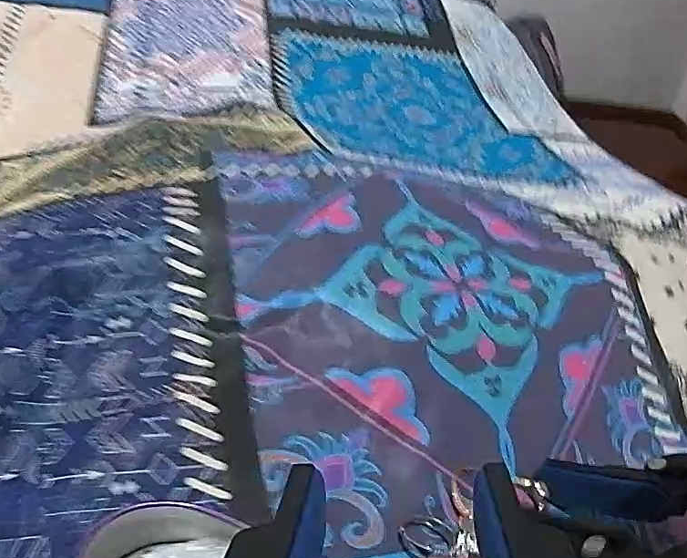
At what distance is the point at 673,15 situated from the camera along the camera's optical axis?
1575 mm

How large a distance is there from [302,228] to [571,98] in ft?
6.035

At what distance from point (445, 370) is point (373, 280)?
0.151 feet

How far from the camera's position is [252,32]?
0.536 meters

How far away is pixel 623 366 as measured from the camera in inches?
9.09

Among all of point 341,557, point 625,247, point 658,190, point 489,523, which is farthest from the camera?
point 658,190

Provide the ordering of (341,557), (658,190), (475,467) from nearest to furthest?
1. (341,557)
2. (475,467)
3. (658,190)

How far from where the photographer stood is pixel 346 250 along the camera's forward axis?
0.761 feet

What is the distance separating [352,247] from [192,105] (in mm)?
293

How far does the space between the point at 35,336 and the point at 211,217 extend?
0.289 feet

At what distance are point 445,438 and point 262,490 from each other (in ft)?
0.223

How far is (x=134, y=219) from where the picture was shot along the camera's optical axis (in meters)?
0.228

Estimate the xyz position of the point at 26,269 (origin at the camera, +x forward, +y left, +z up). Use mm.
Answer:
(201, 128, 7)

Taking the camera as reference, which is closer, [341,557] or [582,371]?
[341,557]

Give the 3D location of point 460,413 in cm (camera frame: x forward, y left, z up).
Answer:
(19.9, -4.3, -4.9)

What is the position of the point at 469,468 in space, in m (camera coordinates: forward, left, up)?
(0.189, -0.045, -0.068)

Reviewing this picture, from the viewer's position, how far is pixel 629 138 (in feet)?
5.911

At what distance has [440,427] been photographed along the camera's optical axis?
0.195 metres

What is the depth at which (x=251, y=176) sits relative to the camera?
0.264m

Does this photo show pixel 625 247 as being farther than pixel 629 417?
Yes

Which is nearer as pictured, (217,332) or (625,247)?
(217,332)

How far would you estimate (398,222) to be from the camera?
0.255m

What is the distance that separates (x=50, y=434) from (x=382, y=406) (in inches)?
4.61
